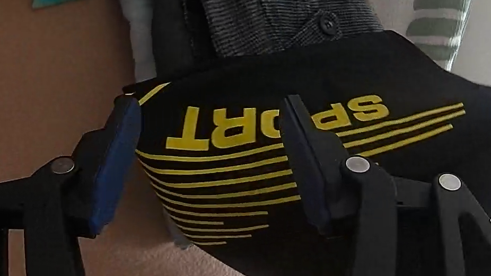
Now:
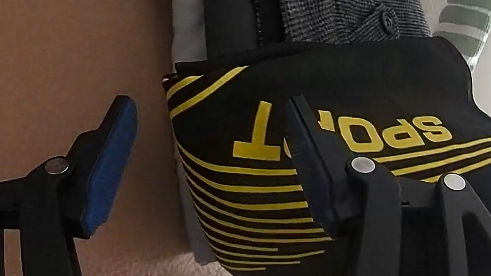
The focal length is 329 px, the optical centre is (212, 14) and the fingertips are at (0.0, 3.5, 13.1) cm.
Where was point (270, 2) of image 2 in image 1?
[202, 29]
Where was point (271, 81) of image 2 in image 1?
[205, 90]
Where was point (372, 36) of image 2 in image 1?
[311, 40]
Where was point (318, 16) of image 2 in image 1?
[249, 32]
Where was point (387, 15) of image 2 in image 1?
[327, 18]
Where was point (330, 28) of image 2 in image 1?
[261, 41]
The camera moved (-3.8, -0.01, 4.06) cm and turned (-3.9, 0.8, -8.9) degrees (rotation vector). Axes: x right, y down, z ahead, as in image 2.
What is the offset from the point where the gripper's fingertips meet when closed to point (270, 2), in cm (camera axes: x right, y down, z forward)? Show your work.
In image 1: (202, 29)
Lens distortion: small
Corrected for the turn = (202, 29) rotated by (3.9, -0.8, 8.9) degrees = (197, 5)
Disparity in x = 197 − 270 = -73 px
Pixels from centre = 197 − 212 = -15 px
Depth = (focal length × move right − pixels from centre × move ahead) / disparity = (329 × (-3.8) − (-15) × 4.06) / (-73) = (-1250.2 − (-60.9)) / (-73) = -1189.3 / (-73) = 16.3 cm
Right of the camera = (x − centre x) × depth / focal length = (270 − 212) × 16.3 / 329 = 2.9 cm
Down from the camera = (y − centre y) × depth / focal length = (2 − 14) × 16.3 / 329 = -0.6 cm
From the fingertips = (right, down, depth) − fingertips = (2.9, -0.6, 16.3) − (0.0, 3.5, 13.1) = (2.9, -4.1, 3.2) cm
Would the fingertips close on that exact spot? no
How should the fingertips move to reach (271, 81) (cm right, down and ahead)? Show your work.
In image 1: (205, 90)
Lens distortion: small
Corrected for the turn = (205, 90) rotated by (3.9, -0.8, 8.9) degrees = (191, 65)
Disparity in x = 191 − 271 = -80 px
Pixels from centre = 191 − 212 = -21 px
Depth = (focal length × move right − pixels from centre × move ahead) / disparity = (329 × (-3.8) − (-21) × 4.06) / (-80) = (-1250.2 − (-85.26)) / (-80) = -1164.94 / (-80) = 14.6 cm
Right of the camera = (x − centre x) × depth / focal length = (271 − 212) × 14.6 / 329 = 2.6 cm
Down from the camera = (y − centre y) × depth / focal length = (81 − 14) × 14.6 / 329 = 3.0 cm
From the fingertips = (right, down, depth) − fingertips = (2.6, 3.0, 14.6) − (0.0, 3.5, 13.1) = (2.6, -0.5, 1.5) cm
Would the fingertips close on that exact spot? maybe
